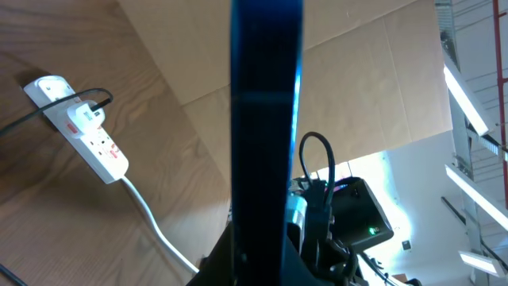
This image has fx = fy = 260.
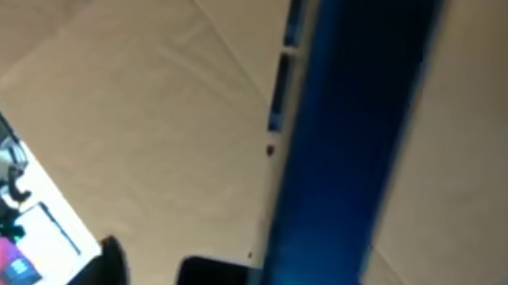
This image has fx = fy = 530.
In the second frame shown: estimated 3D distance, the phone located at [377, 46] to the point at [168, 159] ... 93 cm.
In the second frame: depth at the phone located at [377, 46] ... 5 cm.
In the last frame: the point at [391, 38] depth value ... 5 cm.
